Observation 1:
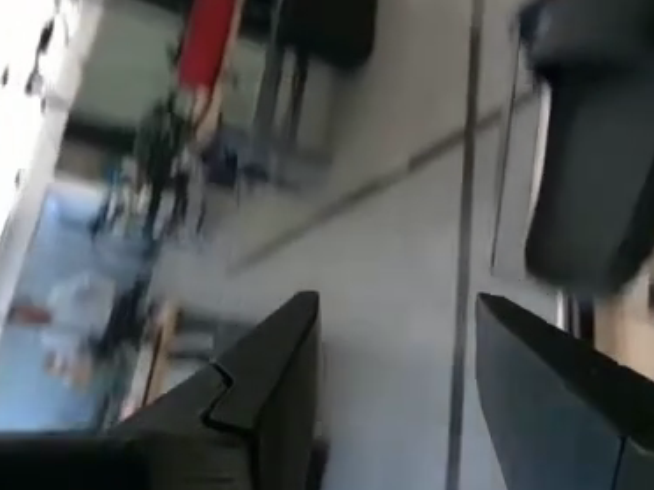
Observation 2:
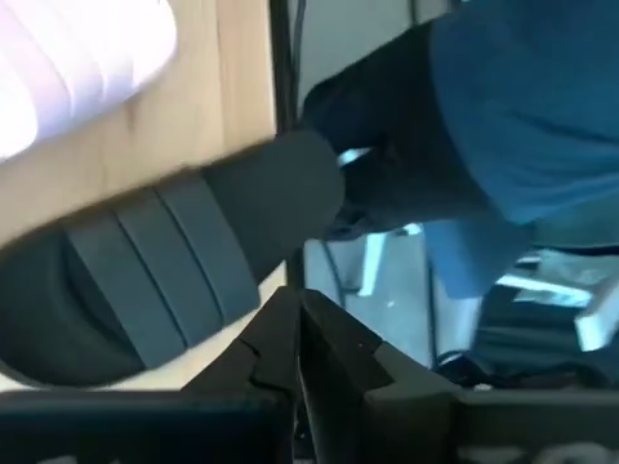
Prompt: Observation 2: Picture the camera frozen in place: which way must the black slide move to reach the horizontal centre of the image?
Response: right

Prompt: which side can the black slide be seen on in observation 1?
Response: right

